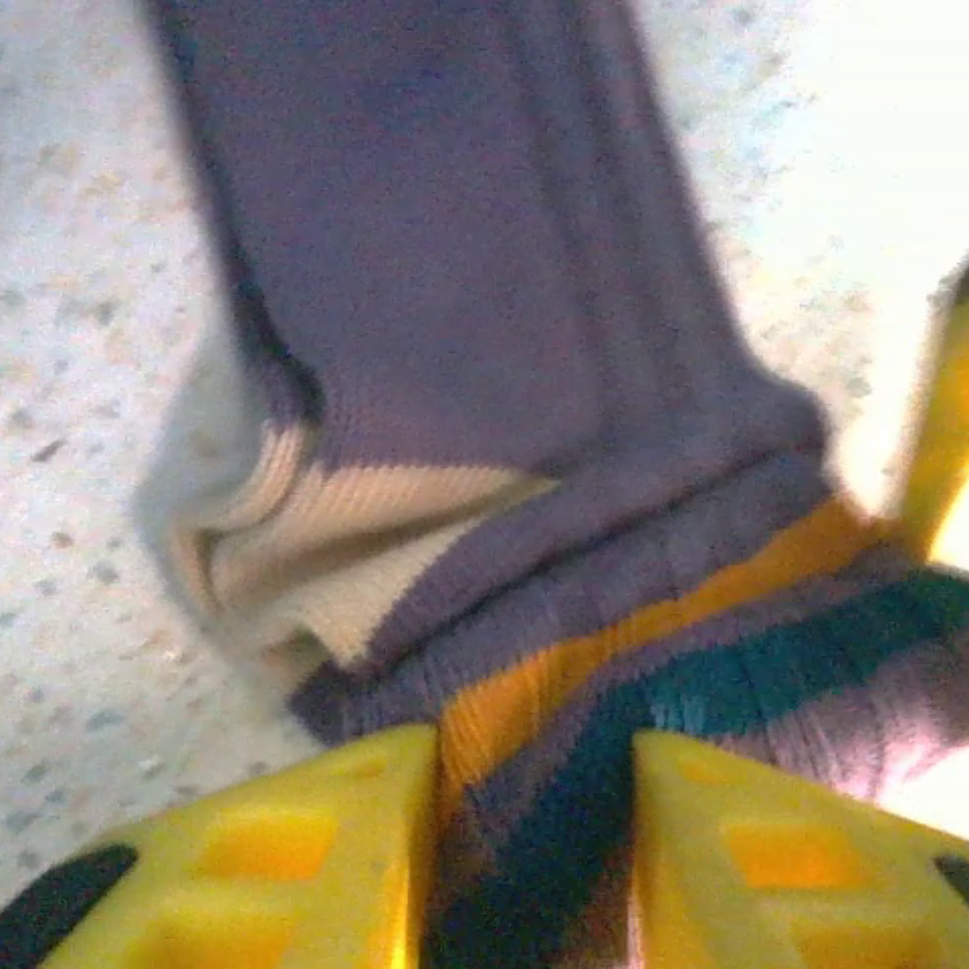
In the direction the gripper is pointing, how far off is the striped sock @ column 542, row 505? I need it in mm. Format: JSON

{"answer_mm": 25}

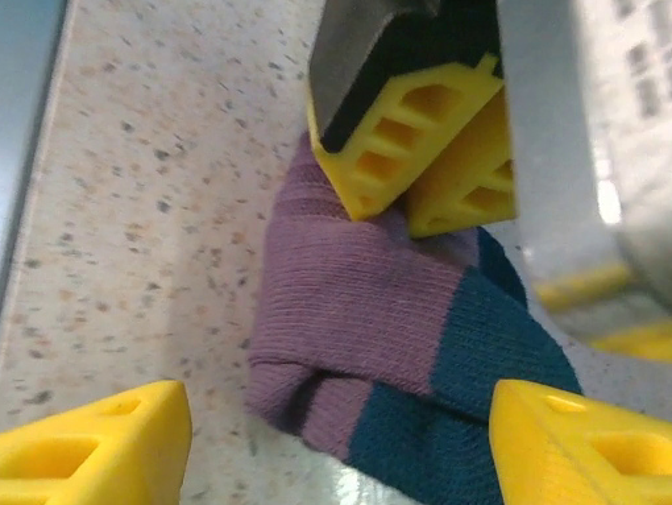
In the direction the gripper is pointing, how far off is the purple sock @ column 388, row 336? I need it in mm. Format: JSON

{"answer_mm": 25}

